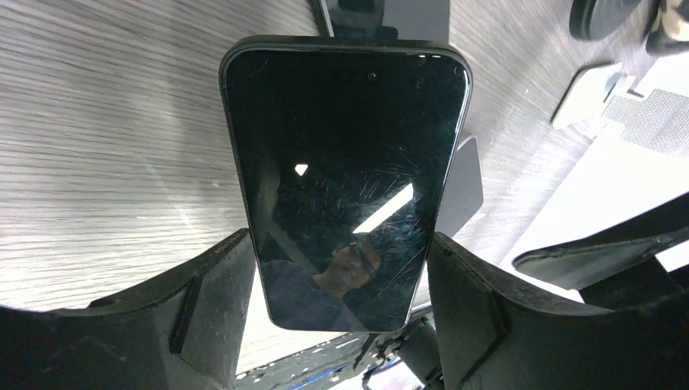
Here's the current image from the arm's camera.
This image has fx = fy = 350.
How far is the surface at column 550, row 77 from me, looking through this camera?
32.6 cm
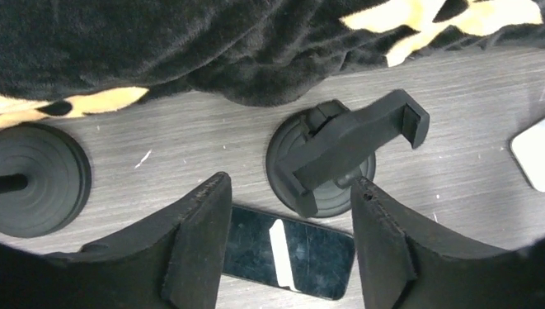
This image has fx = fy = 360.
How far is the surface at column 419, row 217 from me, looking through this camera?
9.7 cm
